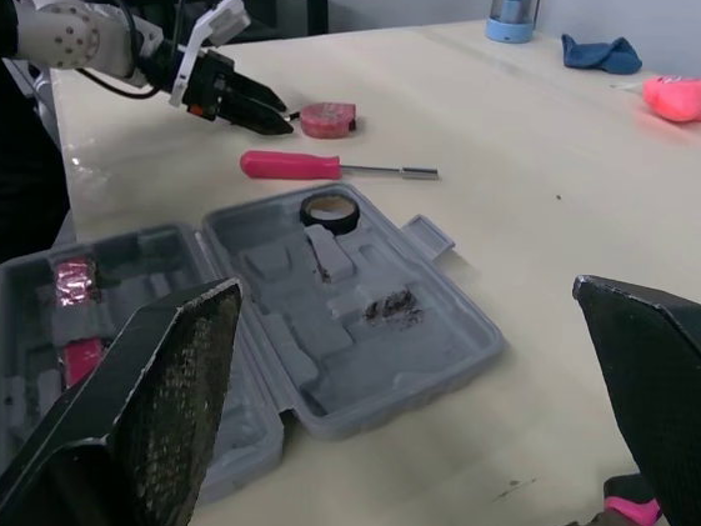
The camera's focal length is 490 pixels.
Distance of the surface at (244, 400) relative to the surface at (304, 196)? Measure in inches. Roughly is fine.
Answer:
7 inches
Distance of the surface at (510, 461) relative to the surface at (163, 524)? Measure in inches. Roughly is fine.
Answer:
8 inches
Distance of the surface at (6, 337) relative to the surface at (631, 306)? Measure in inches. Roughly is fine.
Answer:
12 inches
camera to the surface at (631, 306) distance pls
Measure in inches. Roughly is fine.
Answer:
3 inches
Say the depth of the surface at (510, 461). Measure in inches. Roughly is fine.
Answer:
9 inches
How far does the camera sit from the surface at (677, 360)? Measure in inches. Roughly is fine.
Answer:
3 inches
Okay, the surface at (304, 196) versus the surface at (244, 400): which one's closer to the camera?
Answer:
the surface at (244, 400)
